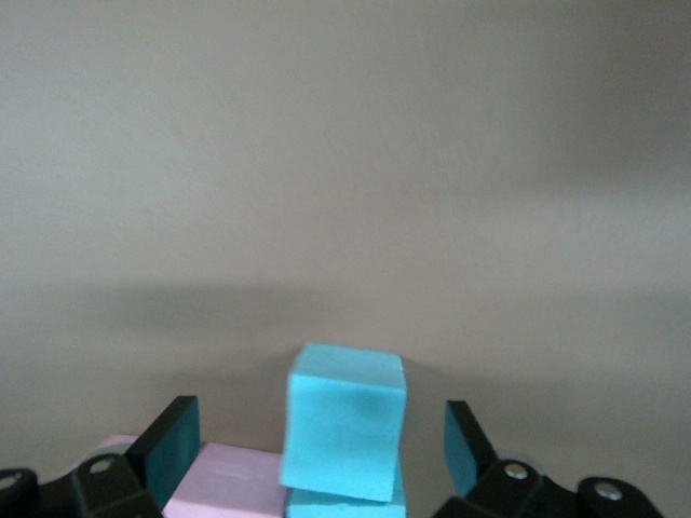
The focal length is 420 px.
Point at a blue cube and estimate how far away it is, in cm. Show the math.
Pixel: (343, 419)
Endpoints: (331, 494), (353, 348)
Size in pixels = sqrt((353 - 331)**2 + (494 - 348)**2) = 148 px
Real size ~ 7.8 cm
Distance = focal length * real size / size in pixels = 420 * 7.8 / 148 = 22.1 cm
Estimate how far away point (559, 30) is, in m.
0.235
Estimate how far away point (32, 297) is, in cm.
27.3
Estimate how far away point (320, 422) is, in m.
0.206
